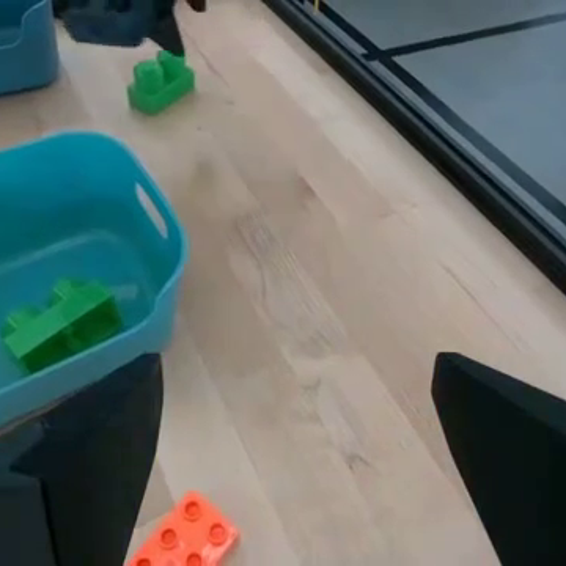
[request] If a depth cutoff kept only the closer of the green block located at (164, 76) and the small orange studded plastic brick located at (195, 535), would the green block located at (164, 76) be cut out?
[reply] Yes.
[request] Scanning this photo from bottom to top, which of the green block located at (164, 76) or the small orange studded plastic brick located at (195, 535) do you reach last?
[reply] The green block.
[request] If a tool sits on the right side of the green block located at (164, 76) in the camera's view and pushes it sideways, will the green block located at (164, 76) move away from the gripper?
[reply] Yes.
